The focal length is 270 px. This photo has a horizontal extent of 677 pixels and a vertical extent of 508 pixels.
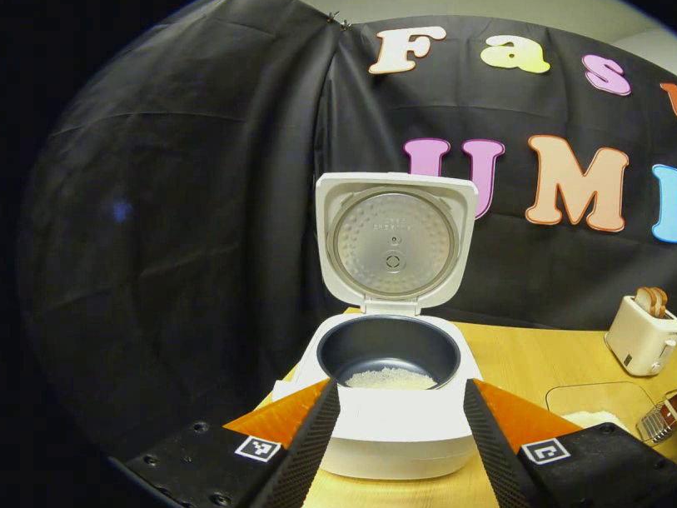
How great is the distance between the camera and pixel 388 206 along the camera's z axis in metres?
0.353

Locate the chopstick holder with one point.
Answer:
[661,421]

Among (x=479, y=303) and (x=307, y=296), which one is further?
(x=307, y=296)

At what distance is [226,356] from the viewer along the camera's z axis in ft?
2.124

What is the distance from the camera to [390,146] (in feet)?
2.446

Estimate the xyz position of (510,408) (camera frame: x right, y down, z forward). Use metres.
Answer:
(0.072, 0.080, 0.081)

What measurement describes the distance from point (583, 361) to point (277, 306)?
0.845 m

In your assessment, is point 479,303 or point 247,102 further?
point 479,303

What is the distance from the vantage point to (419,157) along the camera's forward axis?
0.715 meters

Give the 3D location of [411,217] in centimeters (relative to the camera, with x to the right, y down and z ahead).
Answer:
(9.9, -5.8, 35.2)

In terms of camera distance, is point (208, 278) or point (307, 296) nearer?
point (208, 278)

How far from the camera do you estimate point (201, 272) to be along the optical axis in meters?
0.580

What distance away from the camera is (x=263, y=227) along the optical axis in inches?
28.22

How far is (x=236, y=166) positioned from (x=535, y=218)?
2.620 feet

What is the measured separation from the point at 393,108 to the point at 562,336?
91.7 centimetres

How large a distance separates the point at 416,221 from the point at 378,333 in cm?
21.1

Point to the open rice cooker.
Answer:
[390,398]

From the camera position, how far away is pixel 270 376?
77.7 centimetres

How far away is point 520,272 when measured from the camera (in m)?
0.619
